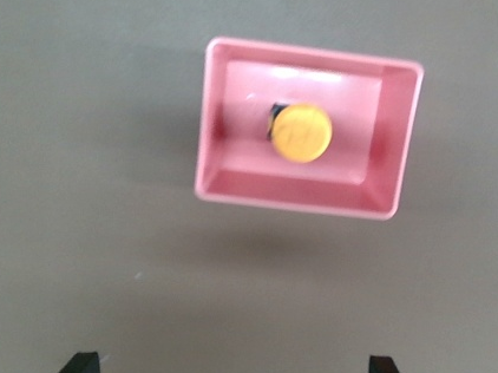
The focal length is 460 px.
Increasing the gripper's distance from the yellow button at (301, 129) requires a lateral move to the left.
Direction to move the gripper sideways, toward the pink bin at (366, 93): right.
